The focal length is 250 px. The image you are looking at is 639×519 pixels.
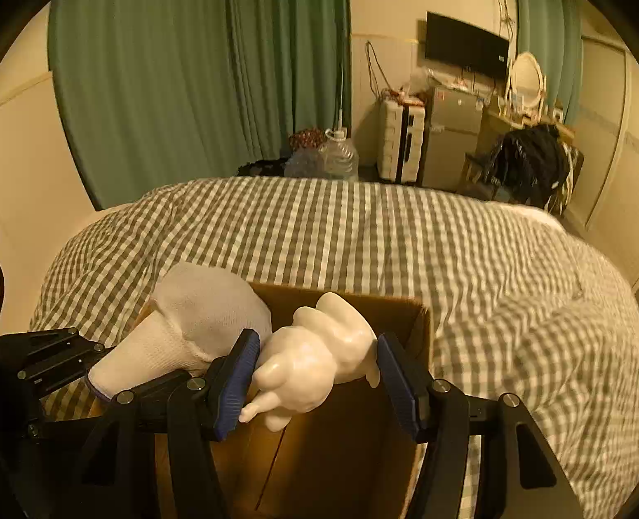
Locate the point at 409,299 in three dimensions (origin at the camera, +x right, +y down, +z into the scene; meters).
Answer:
(0.056, 0.025, 0.152)

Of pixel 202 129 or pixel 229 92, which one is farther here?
pixel 229 92

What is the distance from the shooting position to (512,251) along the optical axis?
318 mm

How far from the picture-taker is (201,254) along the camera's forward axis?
0.323 metres

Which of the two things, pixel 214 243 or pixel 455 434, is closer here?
pixel 455 434

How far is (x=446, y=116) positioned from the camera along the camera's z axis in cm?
136.4

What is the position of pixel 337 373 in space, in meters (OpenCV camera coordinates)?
(0.008, 0.052, 0.107)

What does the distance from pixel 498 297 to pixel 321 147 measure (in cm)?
143.4

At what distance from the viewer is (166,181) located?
107.0 centimetres

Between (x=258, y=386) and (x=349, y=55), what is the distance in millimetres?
2131

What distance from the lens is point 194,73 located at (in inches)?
42.75

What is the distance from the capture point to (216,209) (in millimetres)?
378

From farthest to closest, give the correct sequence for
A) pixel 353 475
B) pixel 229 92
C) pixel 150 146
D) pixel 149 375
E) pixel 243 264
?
pixel 229 92 > pixel 150 146 > pixel 243 264 > pixel 353 475 > pixel 149 375

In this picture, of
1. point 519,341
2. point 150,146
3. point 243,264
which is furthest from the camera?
point 150,146

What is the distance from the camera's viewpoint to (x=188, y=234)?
0.336 metres

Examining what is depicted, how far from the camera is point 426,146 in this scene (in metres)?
1.557

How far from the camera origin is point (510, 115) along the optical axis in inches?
51.87

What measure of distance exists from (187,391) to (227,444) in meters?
0.176

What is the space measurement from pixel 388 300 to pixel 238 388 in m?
0.105

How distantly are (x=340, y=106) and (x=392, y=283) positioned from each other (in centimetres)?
200.7

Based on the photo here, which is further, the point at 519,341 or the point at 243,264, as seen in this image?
the point at 243,264

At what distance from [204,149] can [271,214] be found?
135.3cm

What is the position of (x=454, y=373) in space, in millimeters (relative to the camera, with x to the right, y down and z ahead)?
(124, 103, 192)
